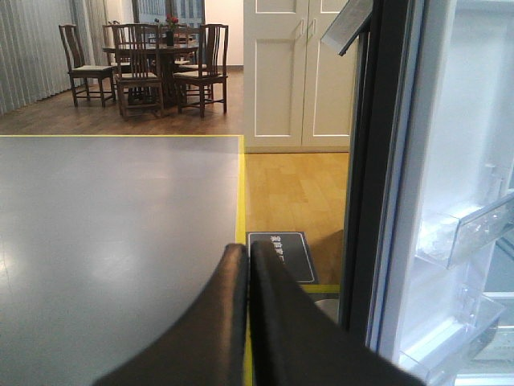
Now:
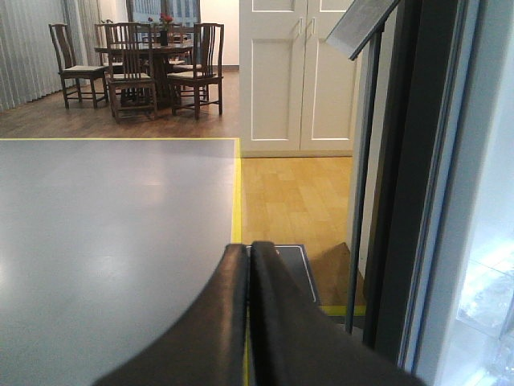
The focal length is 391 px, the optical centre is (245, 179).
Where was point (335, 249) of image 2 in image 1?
[333, 236]
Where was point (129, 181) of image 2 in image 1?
[139, 174]
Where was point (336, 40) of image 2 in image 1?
[330, 39]
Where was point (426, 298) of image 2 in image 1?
[392, 241]
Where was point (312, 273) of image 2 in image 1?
[311, 257]
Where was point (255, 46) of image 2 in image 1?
[259, 46]
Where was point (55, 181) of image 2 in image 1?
[68, 174]
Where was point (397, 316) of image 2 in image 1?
[369, 257]
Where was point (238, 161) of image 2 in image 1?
[242, 156]
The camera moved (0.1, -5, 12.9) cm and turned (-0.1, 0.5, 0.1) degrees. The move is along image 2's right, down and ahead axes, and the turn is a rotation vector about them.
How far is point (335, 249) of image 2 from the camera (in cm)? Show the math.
In image 1: (333, 236)
Lens distortion: small
Corrected for the turn = (333, 236) rotated by (0.1, -0.5, -0.1) degrees = (329, 235)
Shift in y = 235 - 249 = -14 px
Pixels from centre = 235 - 179 = 56 px
Depth = (focal length * move down - pixels from centre * move ahead) / shift = (391 * (-5) - 56 * 12.9) / (-14) = (-1955 - 722.4) / (-14) = -2677.4 / (-14) = 191.2 cm
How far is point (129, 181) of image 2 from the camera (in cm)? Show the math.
In image 1: (139, 174)
Lens distortion: small
Corrected for the turn = (139, 174) rotated by (0.1, -0.5, -0.1) degrees = (135, 173)
Shift in y = 173 - 181 = -8 px, too small to triangulate
Estimated depth ~ 258.1 cm
